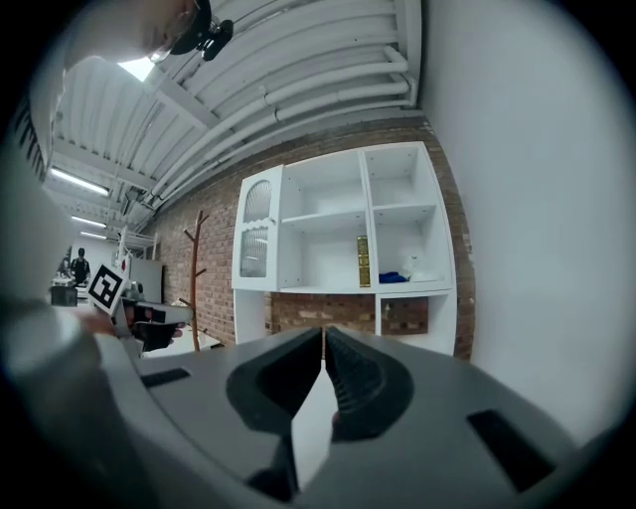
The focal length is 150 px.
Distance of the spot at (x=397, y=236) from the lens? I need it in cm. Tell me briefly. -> From the lens, the spot at (x=397, y=236) is about 73.1 cm away.
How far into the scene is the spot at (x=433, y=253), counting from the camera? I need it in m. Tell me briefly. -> The spot at (x=433, y=253) is at a depth of 0.555 m.
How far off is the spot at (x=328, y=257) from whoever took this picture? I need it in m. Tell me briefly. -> The depth of the spot at (x=328, y=257) is 0.828 m.
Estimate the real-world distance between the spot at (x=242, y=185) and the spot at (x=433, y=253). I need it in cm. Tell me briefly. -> The real-world distance between the spot at (x=242, y=185) and the spot at (x=433, y=253) is approximately 106.1 cm.
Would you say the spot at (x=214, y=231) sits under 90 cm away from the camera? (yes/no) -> no
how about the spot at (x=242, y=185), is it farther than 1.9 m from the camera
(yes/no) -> no
